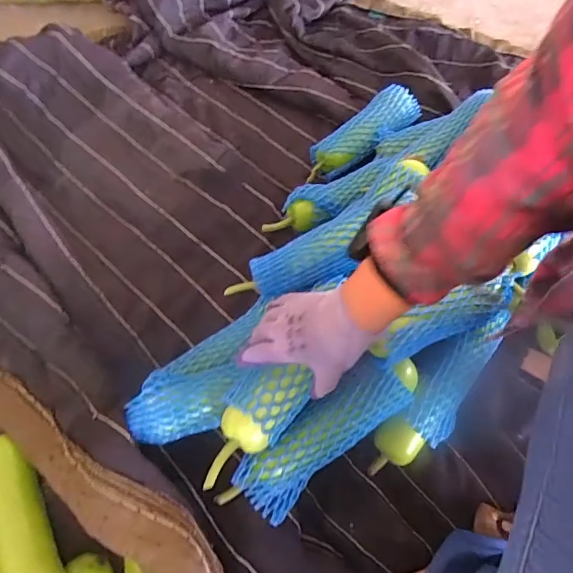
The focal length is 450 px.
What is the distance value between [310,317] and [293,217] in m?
0.330

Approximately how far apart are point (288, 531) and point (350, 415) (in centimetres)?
15.9

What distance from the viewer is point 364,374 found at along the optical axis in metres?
0.541

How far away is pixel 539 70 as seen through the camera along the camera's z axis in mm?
257

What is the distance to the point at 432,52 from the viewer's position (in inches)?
37.95

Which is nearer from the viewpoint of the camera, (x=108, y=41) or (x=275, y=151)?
(x=275, y=151)

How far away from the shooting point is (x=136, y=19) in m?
1.012

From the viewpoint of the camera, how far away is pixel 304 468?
1.708 feet

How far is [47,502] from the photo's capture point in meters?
0.555

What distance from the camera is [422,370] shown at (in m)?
0.563

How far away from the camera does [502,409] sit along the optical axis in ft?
2.056

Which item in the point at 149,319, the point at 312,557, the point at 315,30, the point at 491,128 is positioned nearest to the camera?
the point at 491,128

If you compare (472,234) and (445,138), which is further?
(445,138)

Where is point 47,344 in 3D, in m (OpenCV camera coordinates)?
(-0.328, 0.080, 0.620)

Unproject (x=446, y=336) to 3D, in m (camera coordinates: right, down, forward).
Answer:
(0.201, 0.063, 0.555)

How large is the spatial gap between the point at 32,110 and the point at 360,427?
91.6 cm

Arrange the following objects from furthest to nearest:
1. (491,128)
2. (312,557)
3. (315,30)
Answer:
(315,30) → (312,557) → (491,128)

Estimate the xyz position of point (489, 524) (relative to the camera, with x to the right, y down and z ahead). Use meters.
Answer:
(0.238, 0.279, 0.517)

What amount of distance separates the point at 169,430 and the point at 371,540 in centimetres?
28.3

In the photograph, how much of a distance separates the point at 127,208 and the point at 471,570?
2.423 feet

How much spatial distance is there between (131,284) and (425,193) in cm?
54.7

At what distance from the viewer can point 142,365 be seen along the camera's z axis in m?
0.639

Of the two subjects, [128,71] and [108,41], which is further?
[108,41]
